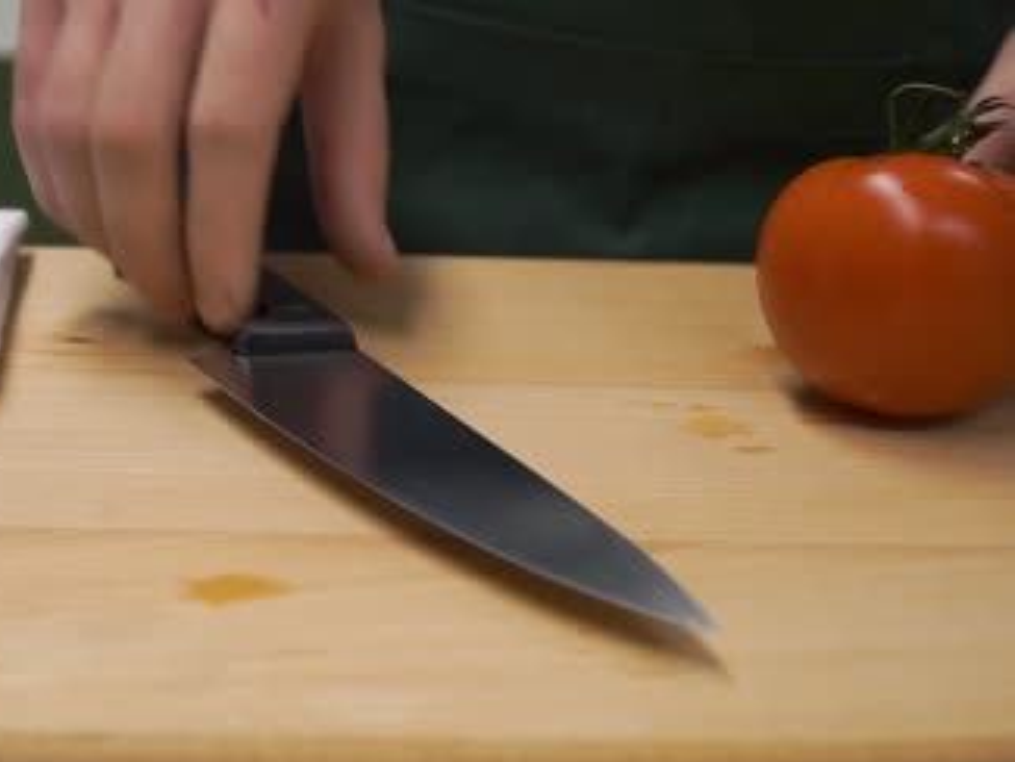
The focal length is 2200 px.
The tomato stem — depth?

approx. 598 mm

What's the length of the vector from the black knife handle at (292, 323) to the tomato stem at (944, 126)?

approx. 185 mm

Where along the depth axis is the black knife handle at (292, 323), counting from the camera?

approx. 604 mm

